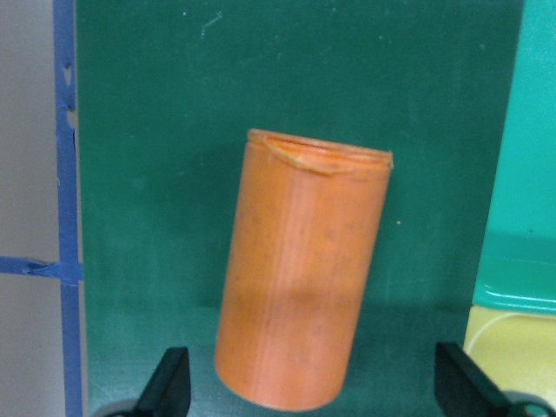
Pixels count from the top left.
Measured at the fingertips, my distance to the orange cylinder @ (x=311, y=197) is 7 cm.
